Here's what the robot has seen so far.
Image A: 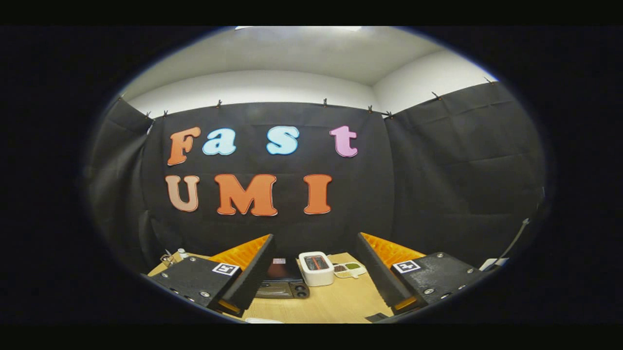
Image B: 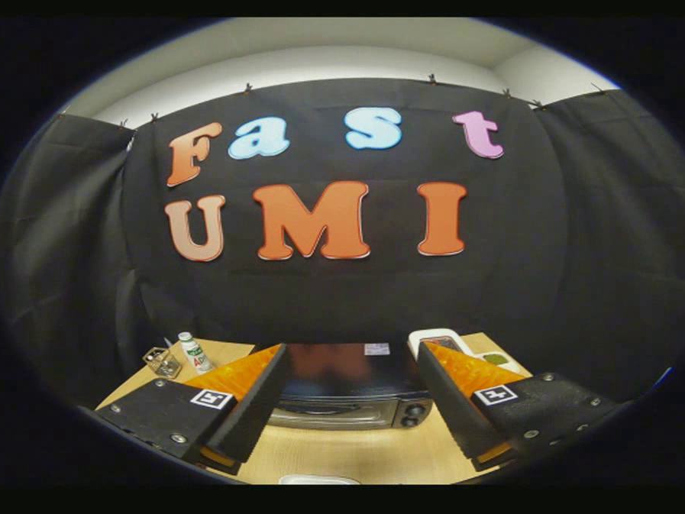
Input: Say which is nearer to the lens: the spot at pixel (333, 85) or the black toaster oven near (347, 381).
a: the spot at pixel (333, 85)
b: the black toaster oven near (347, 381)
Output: b: the black toaster oven near (347, 381)
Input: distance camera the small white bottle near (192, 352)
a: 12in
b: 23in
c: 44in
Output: b: 23in
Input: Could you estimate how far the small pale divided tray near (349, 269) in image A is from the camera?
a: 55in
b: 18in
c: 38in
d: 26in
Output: d: 26in
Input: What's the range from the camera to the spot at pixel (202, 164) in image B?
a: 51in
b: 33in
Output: b: 33in
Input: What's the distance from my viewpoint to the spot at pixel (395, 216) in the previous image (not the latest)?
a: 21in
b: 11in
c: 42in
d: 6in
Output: c: 42in
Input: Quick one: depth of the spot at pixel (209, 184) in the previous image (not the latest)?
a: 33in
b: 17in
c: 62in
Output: a: 33in
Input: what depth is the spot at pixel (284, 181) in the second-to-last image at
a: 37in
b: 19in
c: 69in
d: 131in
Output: a: 37in
